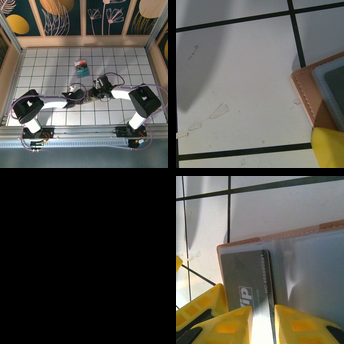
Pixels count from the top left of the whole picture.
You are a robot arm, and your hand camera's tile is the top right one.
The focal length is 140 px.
### Which direction along the image's vertical axis must the gripper shift to point at the holder located at x=304, y=96? Answer in JSON.
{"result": "up"}

### I'd like the distance from the camera to the holder located at x=304, y=96. Answer in m. A rough figure will do. Answer in JSON.
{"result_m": 0.10}

